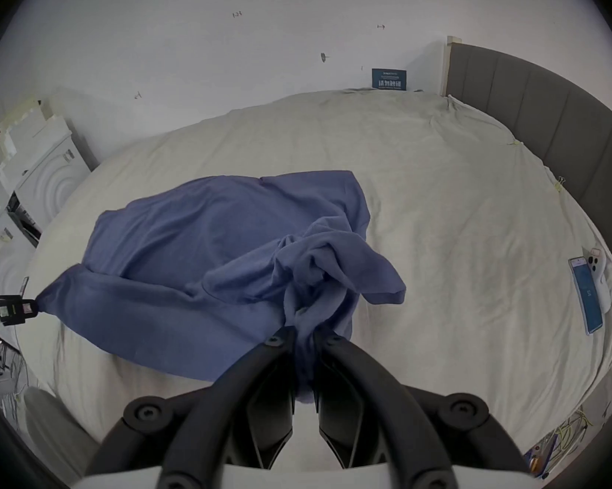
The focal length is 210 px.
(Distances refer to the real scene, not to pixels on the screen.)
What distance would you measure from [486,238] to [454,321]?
0.487 ft

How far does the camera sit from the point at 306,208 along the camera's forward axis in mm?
287

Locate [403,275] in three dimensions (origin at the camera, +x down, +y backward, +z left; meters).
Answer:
(0.038, -0.238, -0.119)

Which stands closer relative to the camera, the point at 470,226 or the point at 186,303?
the point at 186,303

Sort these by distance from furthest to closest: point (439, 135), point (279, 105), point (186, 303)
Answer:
point (279, 105) → point (439, 135) → point (186, 303)

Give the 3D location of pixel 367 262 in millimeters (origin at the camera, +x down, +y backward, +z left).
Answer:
(13, -142, -43)

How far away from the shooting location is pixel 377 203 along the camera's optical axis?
31.0 centimetres

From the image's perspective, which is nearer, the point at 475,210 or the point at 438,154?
the point at 475,210

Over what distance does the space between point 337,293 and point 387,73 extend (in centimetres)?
108.6

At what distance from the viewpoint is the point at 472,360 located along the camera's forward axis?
163mm

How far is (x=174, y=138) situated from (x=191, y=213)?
0.69m

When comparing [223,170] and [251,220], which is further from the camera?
[223,170]

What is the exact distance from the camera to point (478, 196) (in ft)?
0.94

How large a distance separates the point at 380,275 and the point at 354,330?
98 millimetres

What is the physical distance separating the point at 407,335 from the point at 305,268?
0.15 metres

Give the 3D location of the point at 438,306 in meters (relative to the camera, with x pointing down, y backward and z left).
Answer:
(0.074, -0.209, -0.154)

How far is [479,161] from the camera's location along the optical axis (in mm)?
343

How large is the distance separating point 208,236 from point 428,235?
0.31 m

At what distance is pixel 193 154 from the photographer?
0.53 m

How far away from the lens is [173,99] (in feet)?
2.49

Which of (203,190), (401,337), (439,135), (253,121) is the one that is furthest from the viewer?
(253,121)

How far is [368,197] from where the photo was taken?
321 millimetres

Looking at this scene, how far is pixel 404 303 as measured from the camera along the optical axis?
8.63 inches
